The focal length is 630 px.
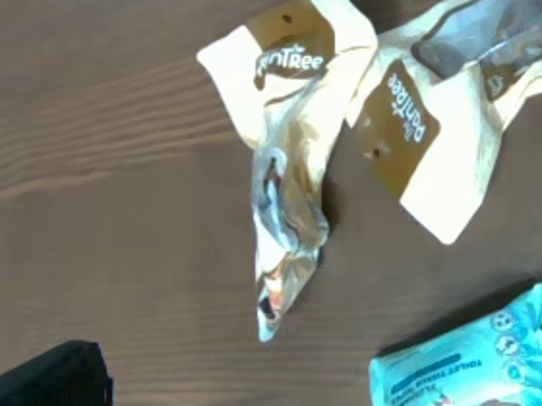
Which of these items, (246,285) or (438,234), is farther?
(246,285)

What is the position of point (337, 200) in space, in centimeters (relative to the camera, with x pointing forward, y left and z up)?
(43.7, -4.7, 0.2)

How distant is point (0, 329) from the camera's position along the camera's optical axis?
0.59 meters

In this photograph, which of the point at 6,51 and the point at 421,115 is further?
the point at 6,51

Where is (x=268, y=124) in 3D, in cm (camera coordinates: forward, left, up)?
(40.8, 0.1, 5.0)

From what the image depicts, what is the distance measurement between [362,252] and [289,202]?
6.6 cm

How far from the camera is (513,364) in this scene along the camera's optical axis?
0.32m

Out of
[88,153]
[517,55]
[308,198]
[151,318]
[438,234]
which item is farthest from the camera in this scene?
[88,153]

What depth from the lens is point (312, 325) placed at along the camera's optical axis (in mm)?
437

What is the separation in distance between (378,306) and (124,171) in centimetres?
24.4

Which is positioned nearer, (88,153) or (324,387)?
(324,387)

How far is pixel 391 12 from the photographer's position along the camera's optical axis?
432 millimetres

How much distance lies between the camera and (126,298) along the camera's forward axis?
52.3cm

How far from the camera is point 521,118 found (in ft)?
1.23

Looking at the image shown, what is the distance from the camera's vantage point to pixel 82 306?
1.792ft

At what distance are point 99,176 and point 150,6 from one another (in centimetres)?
14.8

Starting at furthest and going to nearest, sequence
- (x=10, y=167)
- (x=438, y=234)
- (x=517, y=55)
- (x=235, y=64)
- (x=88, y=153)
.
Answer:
(x=10, y=167) → (x=88, y=153) → (x=235, y=64) → (x=438, y=234) → (x=517, y=55)

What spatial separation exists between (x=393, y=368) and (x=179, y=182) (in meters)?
0.23

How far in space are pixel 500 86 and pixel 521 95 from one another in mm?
19

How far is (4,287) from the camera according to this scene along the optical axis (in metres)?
0.59

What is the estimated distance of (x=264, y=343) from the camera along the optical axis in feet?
1.49

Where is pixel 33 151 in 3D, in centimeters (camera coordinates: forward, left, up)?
(59.8, 20.1, 4.6)

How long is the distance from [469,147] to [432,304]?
107 mm
